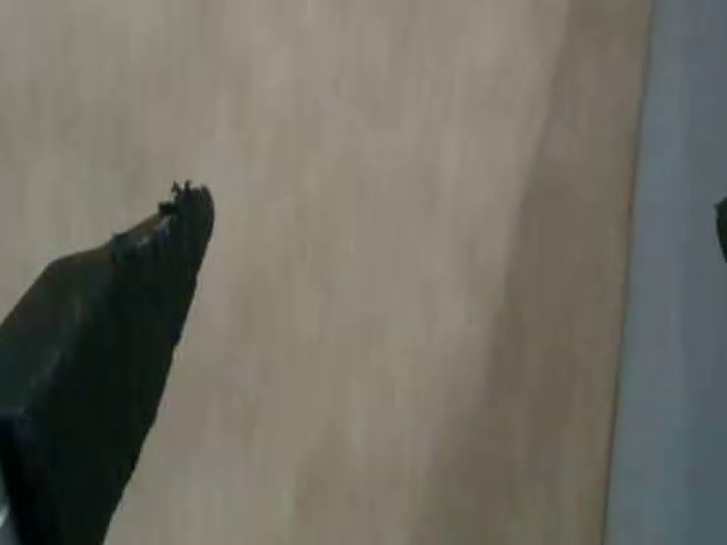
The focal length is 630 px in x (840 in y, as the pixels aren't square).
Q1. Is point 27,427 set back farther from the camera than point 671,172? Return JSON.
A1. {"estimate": false}

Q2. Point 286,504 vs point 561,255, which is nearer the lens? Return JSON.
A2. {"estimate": "point 286,504"}

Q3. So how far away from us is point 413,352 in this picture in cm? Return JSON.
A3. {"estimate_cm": 47.8}

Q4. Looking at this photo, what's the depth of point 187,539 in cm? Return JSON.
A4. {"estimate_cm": 37.0}

